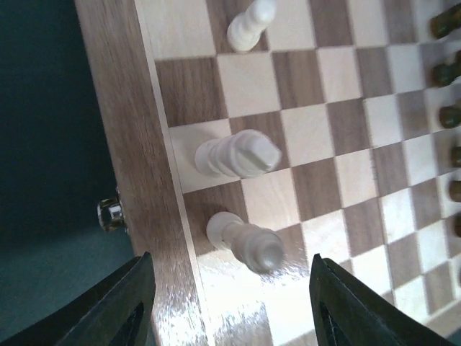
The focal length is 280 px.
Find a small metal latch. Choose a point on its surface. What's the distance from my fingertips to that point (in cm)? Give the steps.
Where the fingertips would meet: at (233, 272), depth ≈ 9.6 cm
Small metal latch: at (111, 219), depth ≈ 12.6 cm
Ahead = object depth − fingertip depth = 12.6 − 9.6 = 3.0 cm
Right of the fingertips ≈ -5.5 cm
Down from the fingertips ≈ -1.3 cm
Total distance = √(ahead² + right² + down²) = √(3.0² + (-5.5)² + (-1.3)²) = 6.4 cm
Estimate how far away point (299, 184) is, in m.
0.153
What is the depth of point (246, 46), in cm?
13.6
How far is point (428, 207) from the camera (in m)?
0.192
